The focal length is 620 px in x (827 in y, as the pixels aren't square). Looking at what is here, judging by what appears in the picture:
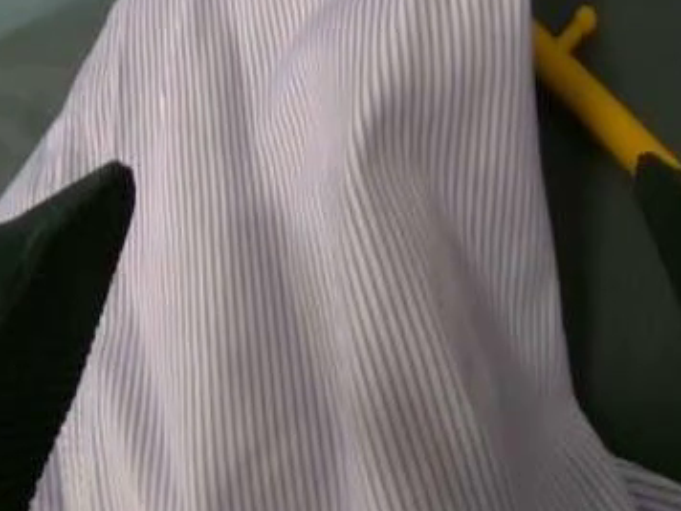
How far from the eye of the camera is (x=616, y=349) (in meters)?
0.19

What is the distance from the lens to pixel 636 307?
18.7 cm

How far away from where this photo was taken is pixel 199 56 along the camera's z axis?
182 mm

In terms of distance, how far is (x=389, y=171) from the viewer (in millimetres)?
141

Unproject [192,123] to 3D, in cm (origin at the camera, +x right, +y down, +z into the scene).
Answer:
(-4.2, -2.8, 17.5)

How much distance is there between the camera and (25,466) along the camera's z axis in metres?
0.09

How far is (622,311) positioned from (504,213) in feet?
0.20

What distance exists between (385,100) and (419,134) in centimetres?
1.0

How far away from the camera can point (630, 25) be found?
8.30 inches

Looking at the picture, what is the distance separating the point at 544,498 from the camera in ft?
0.47

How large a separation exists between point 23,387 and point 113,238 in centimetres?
3.2

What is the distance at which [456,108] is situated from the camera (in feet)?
0.49

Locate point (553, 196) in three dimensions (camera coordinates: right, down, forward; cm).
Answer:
(7.1, -1.5, 20.7)

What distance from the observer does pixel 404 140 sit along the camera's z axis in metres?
0.14

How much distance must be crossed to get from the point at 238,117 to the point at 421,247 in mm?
64

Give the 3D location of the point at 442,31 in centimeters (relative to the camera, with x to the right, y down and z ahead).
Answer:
(2.5, -4.1, 14.8)
